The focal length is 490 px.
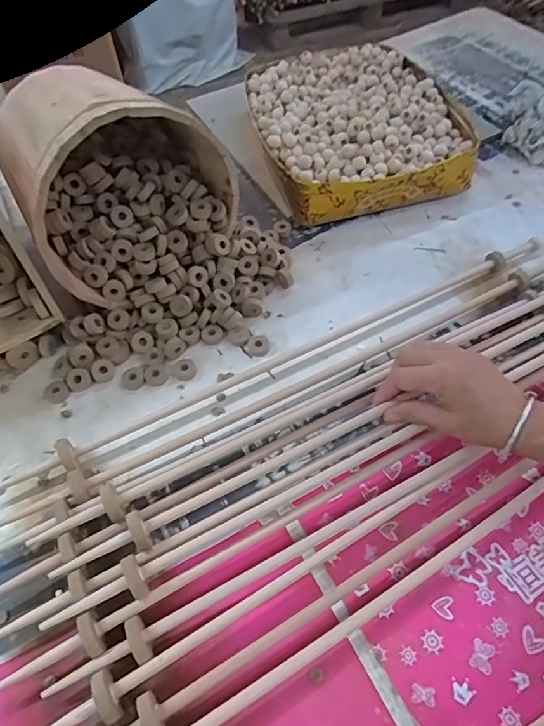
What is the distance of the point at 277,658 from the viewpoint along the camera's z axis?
0.394 meters

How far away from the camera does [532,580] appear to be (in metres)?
0.414

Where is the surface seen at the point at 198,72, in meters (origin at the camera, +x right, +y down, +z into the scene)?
(-0.310, -1.229, 2.054)

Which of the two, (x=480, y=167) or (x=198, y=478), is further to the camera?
(x=480, y=167)

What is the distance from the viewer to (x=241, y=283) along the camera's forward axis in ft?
1.977

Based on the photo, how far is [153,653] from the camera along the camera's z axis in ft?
1.281

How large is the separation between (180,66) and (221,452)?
1996 mm

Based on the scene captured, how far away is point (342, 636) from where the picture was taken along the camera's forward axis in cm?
39.6

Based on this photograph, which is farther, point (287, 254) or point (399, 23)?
point (399, 23)

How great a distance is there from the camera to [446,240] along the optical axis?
657mm

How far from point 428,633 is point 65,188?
576 millimetres

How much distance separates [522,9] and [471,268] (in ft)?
3.866

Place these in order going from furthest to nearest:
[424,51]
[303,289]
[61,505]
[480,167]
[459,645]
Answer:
[424,51], [480,167], [303,289], [61,505], [459,645]

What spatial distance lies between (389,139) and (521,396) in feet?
1.419

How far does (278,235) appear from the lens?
67.7 cm

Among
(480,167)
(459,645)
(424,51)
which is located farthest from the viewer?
(424,51)

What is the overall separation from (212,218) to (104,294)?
6.27 inches

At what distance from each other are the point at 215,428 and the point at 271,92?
56.2 cm

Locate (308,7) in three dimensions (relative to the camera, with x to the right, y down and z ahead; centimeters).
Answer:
(16.7, -163.3, 223.1)

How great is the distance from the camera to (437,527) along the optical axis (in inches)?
17.47

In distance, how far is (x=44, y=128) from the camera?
0.480m

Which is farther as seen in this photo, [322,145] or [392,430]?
[322,145]

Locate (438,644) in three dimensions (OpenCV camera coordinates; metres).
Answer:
(0.134, 0.226, 0.390)
